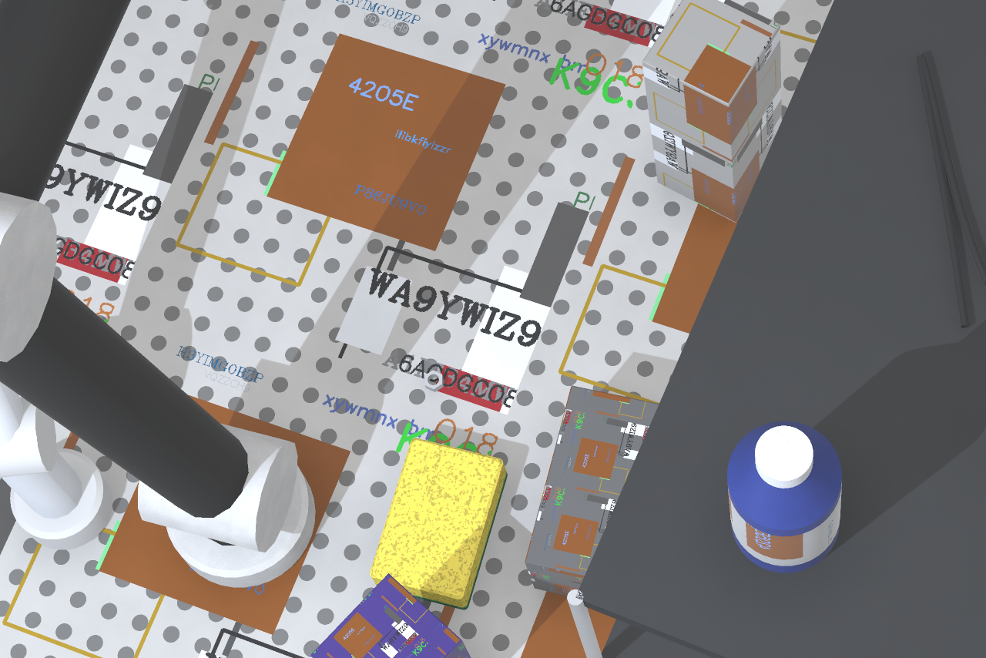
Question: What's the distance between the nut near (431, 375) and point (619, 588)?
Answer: 0.45m

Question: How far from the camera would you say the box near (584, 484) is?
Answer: 1.74m

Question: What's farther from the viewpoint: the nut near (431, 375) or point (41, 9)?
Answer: the nut near (431, 375)

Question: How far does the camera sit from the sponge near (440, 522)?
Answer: 1.78m

